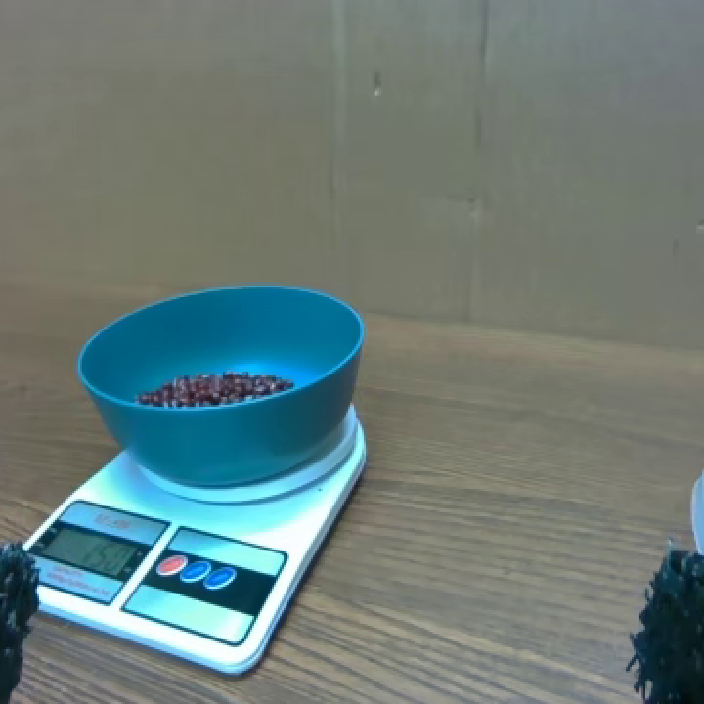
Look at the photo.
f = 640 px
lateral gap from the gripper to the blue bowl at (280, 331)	5.0 cm to the left
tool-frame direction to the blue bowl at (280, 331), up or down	down
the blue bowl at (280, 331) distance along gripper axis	34.5 cm
